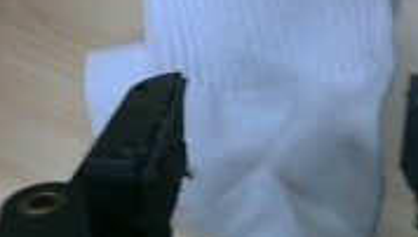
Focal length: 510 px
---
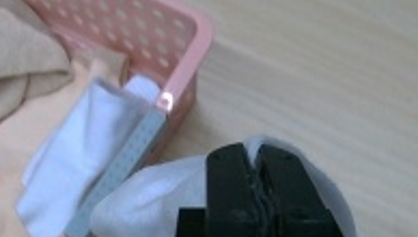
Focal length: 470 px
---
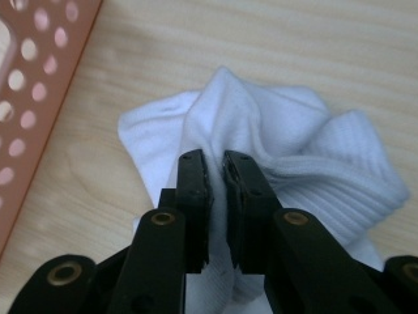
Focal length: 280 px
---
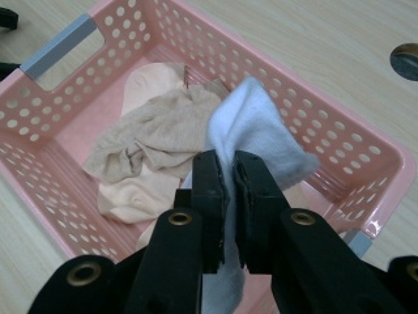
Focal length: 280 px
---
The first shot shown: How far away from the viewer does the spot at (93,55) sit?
18.1 cm
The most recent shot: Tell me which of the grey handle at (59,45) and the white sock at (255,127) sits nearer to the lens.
The white sock
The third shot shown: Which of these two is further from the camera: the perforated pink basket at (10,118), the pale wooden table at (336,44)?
The pale wooden table
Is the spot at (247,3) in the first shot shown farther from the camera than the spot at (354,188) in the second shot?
No
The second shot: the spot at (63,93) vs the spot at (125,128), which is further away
The spot at (63,93)
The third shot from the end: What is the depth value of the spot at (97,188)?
22.7 cm
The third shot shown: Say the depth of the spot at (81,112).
15.7 cm
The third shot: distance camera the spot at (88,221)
14.9 cm
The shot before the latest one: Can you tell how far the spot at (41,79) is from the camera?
13.4 cm
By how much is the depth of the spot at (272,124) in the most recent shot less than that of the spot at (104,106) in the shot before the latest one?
2.7 cm
